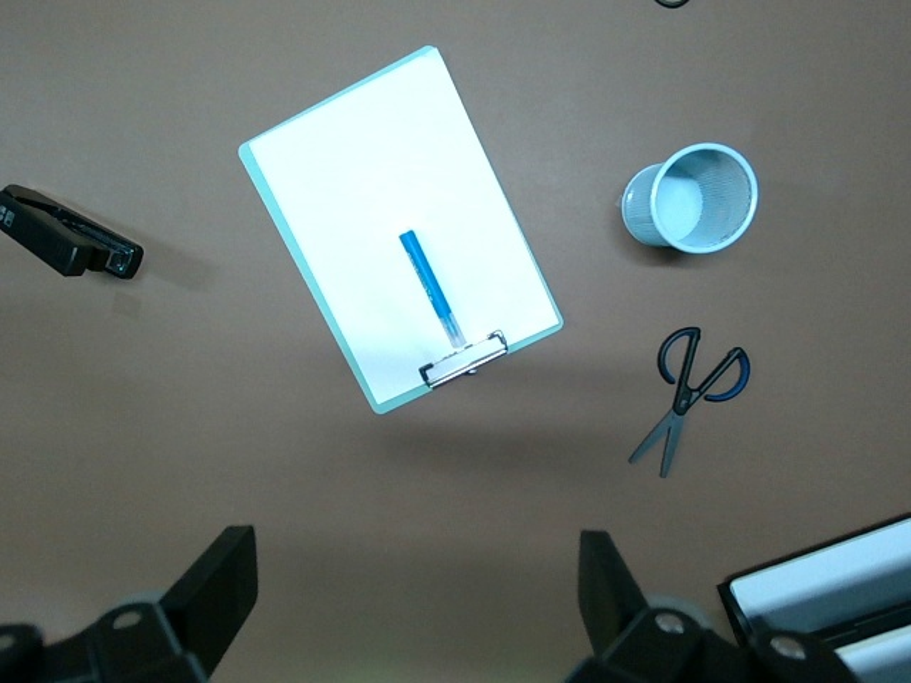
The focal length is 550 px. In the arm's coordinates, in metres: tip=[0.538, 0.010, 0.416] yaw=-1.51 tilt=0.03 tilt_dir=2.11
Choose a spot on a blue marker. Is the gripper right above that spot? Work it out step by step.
Blue marker: pixel (409, 241)
Spot straight below the gripper: (455, 349)
Gap right in the image: about -0.044 m
Gap up in the image: about 0.111 m
Image right, in the arm's axes = (cos(yaw), sin(yaw)) = (cos(-1.51), sin(-1.51)) = (0.061, -0.998)
Image up, in the arm's axes = (-sin(yaw), cos(yaw)) = (0.998, 0.061)
Move = gap right * image right + gap up * image up = -0.044 * (0.061, -0.998) + 0.111 * (0.998, 0.061) = (0.108, 0.051) m
Goal = tip + move = (0.538, 0.010) + (0.108, 0.051) = (0.646, 0.061) m
Length of the move = sqrt(0.108^2 + 0.051^2) = 0.119 m
Lined up (within 0.02 m)? 0.119 >= 0.02, so no
